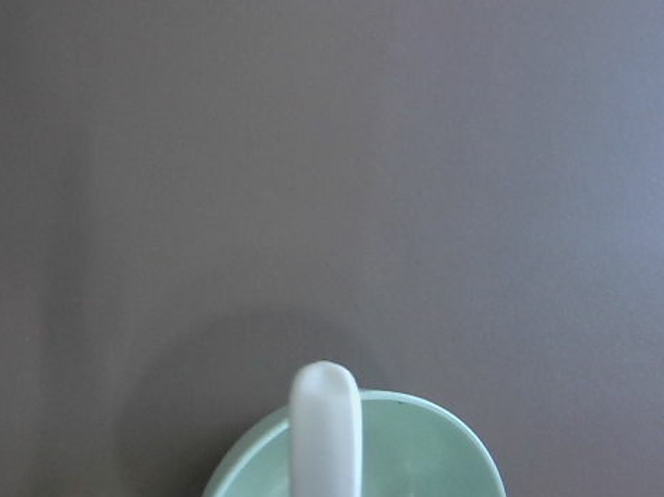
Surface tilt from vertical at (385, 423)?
54 degrees
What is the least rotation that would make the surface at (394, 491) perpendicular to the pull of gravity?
18 degrees
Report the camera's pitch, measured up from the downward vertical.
23 degrees
